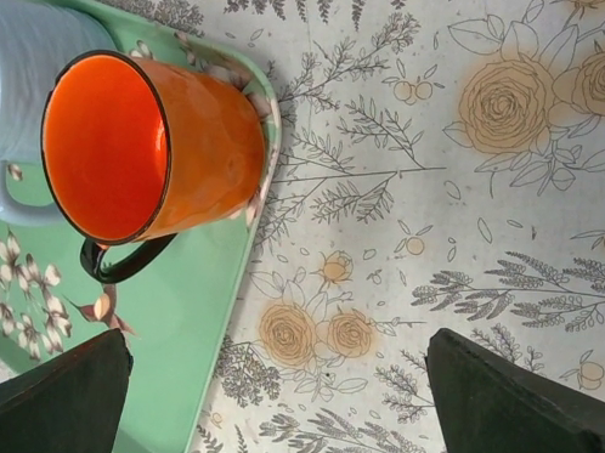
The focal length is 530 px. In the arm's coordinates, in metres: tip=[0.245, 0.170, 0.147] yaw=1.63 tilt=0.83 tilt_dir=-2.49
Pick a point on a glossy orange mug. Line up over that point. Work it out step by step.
Glossy orange mug: at (118, 100)
Going straight down, the gripper lands at: (426, 255)
Error right in the image: about -0.149 m
Error up in the image: about 0.080 m
Image right, in the arm's axes = (cos(yaw), sin(yaw)) = (cos(1.63), sin(1.63)) = (-0.059, 0.998)
Image up, in the arm's axes = (-sin(yaw), cos(yaw)) = (-0.998, -0.059)
Move = error right * image right + error up * image up = -0.149 * (-0.059, 0.998) + 0.080 * (-0.998, -0.059) = (-0.071, -0.153) m
Target = tip + move = (0.245, 0.170) + (-0.071, -0.153) = (0.174, 0.017) m
Distance to move = sqrt((-0.071)^2 + (-0.153)^2) = 0.169 m
Lined up already (within 0.02 m)? 0.169 >= 0.02, so no
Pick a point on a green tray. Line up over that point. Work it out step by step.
Green tray: at (176, 300)
Going straight down, the gripper lands at: (426, 255)
Error right in the image: about -0.167 m
Error up in the image: about -0.045 m
Image right, in the arm's axes = (cos(yaw), sin(yaw)) = (cos(1.63), sin(1.63)) = (-0.059, 0.998)
Image up, in the arm's axes = (-sin(yaw), cos(yaw)) = (-0.998, -0.059)
Move = error right * image right + error up * image up = -0.167 * (-0.059, 0.998) + (-0.045) * (-0.998, -0.059) = (0.055, -0.164) m
Target = tip + move = (0.245, 0.170) + (0.055, -0.164) = (0.300, 0.006) m
Distance to move = sqrt(0.055^2 + (-0.164)^2) = 0.173 m
Lined up already (within 0.02 m)? 0.173 >= 0.02, so no
